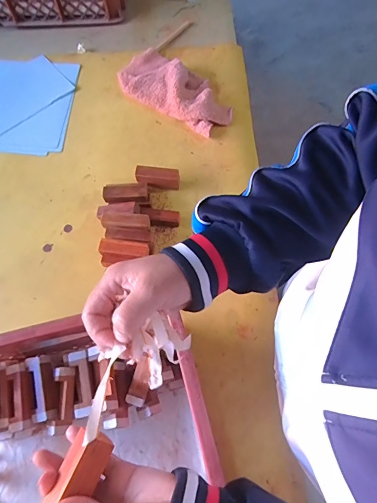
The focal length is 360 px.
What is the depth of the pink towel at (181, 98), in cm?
74.7
